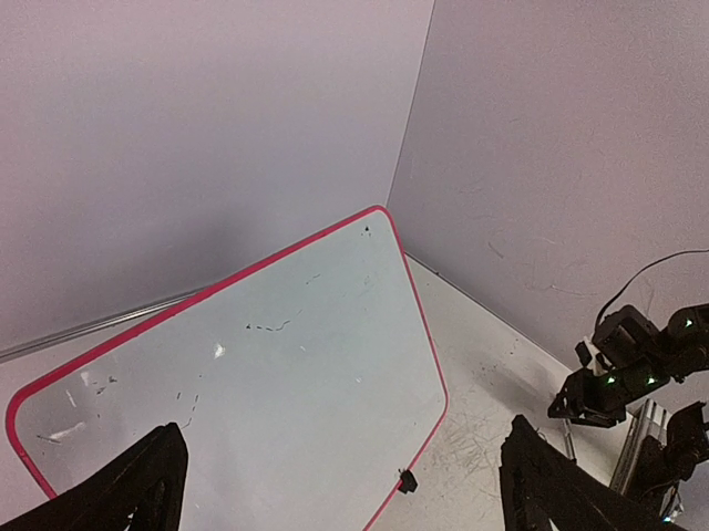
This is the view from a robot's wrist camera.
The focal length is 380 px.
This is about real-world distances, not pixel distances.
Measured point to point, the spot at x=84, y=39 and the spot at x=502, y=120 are 70 centimetres apart.
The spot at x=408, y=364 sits 42 centimetres from the camera.
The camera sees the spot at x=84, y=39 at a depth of 34 centimetres.
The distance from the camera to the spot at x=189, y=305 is 24 centimetres.
